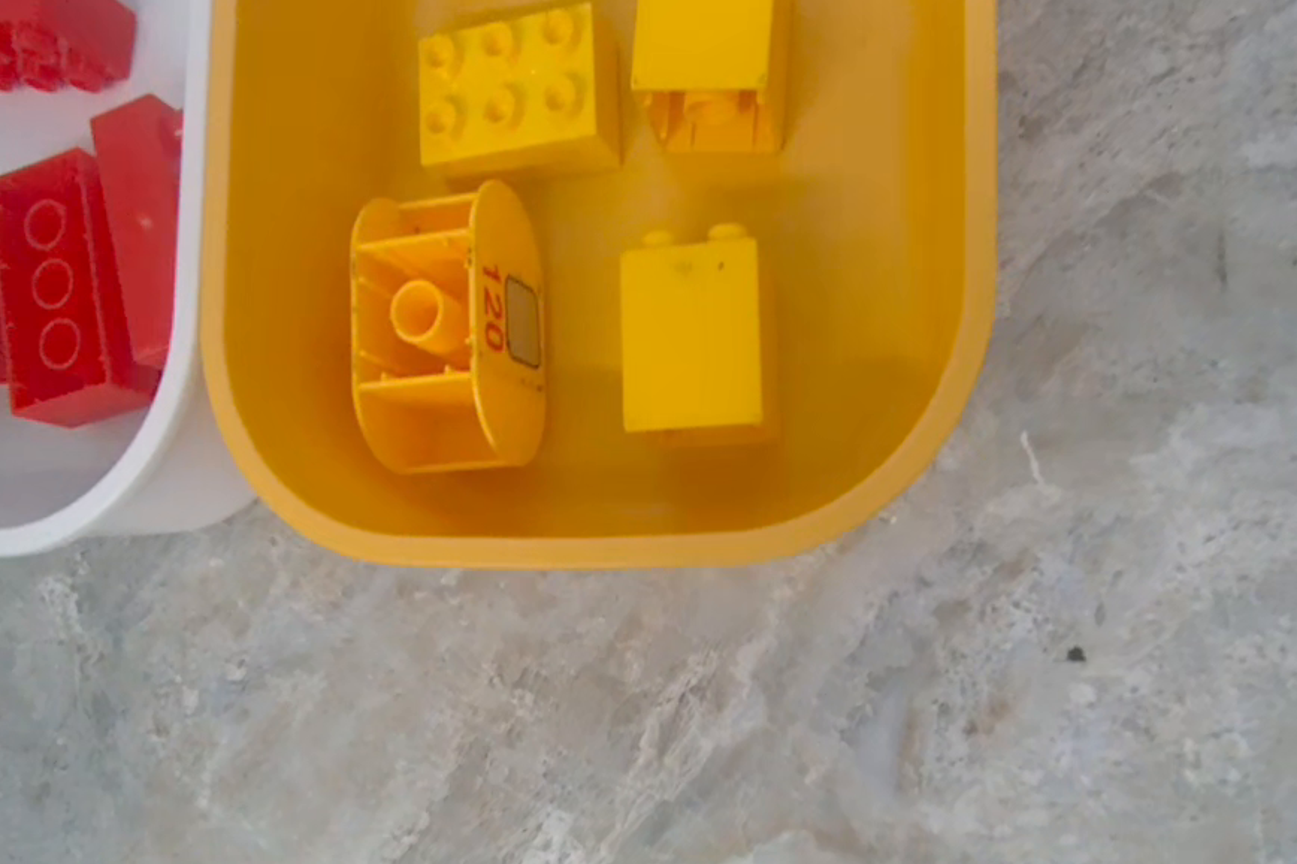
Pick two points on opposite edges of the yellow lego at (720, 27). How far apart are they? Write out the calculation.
Real size ~ 3.5 cm
Opposite edges: (637, 25), (791, 30)
Size in pixels = sqrt((791 - 637)**2 + (30 - 25)**2) = 154 px
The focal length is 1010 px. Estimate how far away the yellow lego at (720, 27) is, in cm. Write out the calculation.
Distance from the camera = focal length * real size / size in pixels = 1010 * 3.5 / 154 = 23.0 cm
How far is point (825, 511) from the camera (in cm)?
18.3
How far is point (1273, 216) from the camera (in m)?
0.232
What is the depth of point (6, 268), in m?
0.276
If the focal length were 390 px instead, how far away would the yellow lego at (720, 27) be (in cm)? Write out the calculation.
Distance from the camera = focal length * real size / size in pixels = 390 * 3.5 / 154 = 8.9 cm
